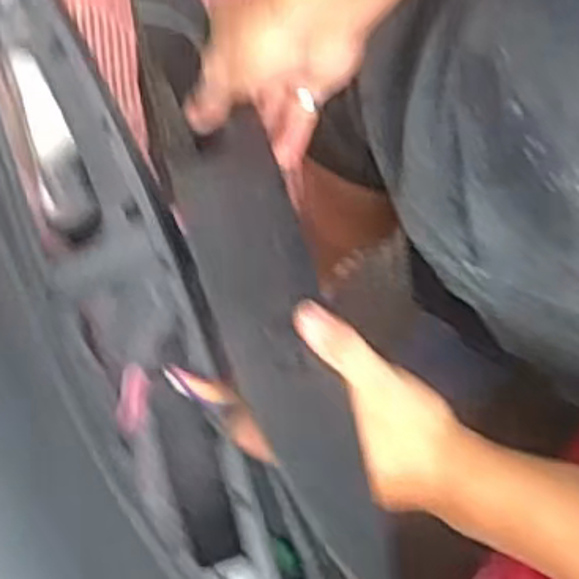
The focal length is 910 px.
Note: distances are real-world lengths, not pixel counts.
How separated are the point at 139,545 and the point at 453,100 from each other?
0.913ft

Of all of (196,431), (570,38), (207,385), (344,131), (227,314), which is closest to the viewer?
(570,38)

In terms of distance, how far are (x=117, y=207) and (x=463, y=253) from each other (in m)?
0.227

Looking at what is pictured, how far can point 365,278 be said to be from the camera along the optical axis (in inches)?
49.24

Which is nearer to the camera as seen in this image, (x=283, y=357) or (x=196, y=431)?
(x=283, y=357)

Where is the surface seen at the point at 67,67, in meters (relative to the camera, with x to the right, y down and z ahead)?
(-0.148, -0.148, 0.593)

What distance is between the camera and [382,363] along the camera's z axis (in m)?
0.522

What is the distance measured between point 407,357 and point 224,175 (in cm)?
76.6

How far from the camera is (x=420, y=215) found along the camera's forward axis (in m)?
0.603

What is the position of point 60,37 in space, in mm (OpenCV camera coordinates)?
(-154, -170, 599)

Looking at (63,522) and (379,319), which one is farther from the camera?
(379,319)

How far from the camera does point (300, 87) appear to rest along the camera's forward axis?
1.922 ft

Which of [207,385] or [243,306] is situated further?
[207,385]

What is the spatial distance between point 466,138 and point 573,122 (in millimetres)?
111

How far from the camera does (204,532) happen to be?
60.4cm

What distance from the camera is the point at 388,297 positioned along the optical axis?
4.094 feet

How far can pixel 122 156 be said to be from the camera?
1.945ft

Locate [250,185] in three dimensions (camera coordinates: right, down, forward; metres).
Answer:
(-0.024, -0.064, 0.551)

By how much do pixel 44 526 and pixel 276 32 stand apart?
11.66 inches

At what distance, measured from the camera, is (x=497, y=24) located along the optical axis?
1.316 ft

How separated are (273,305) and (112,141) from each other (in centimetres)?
17.0

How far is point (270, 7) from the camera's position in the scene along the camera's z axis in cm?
50.7

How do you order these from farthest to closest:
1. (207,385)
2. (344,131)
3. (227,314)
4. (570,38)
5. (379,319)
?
(379,319) > (344,131) > (207,385) > (227,314) > (570,38)
